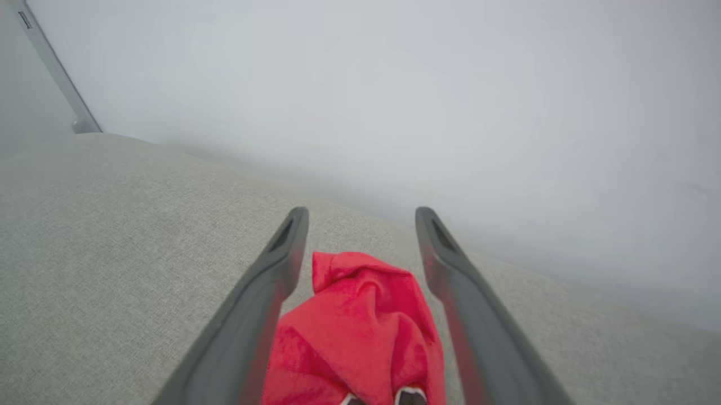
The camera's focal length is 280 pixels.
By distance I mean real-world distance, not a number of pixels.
Length of the straight line joining the spot at pixel <605, 189> and the spot at pixel <499, 79>?
Answer: About 7.6 in, straight-line.
Range to the spot at pixel <130, 149>?
Answer: Looks like 15.6 in.
Give the depth of the spot at pixel <327, 233> relative to the camera.
Answer: 11.6 in.
How far is the spot at pixel <81, 197> to the spot at pixel <130, 149>?
Answer: roughly 4.6 in
between the spot at pixel <364, 157> and the spot at pixel <499, 79> which is further from camera
Answer: Probably the spot at pixel <364, 157>.
Length of the straight line joining the spot at pixel <327, 233> and the spot at pixel <511, 65>?
Answer: Roughly 10.5 in in a straight line.
